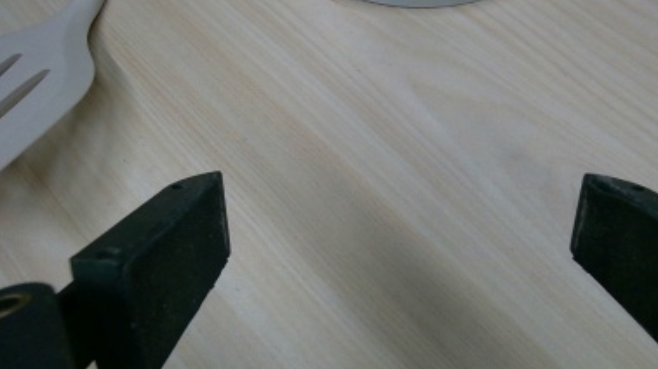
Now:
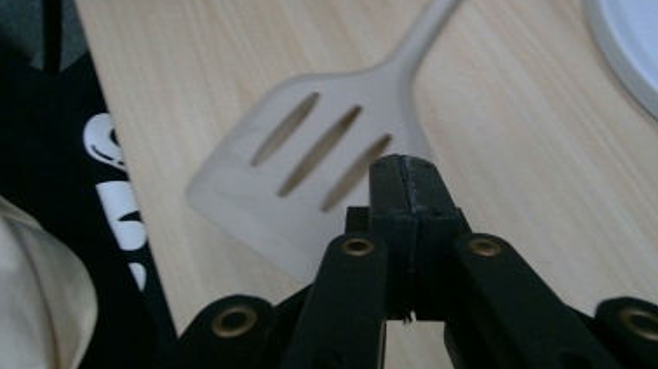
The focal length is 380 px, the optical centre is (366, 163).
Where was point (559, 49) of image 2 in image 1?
out of view
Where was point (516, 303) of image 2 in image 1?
on the gripper
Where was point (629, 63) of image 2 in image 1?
out of view
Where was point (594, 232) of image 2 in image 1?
[278, 97]
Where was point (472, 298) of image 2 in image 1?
on the gripper
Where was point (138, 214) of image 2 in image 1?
out of view
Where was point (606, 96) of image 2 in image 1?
out of view
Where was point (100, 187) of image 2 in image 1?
out of view
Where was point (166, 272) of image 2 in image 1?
out of view
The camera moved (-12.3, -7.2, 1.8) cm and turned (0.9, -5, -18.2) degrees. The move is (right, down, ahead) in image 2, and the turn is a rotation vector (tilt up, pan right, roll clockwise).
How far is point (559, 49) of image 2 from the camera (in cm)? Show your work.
In image 1: out of view, so can't triangulate
Depth ~ 20.6 cm
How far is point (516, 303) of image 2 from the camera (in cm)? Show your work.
In image 1: it moves with the camera, so can't triangulate
Depth ~ 5.7 cm
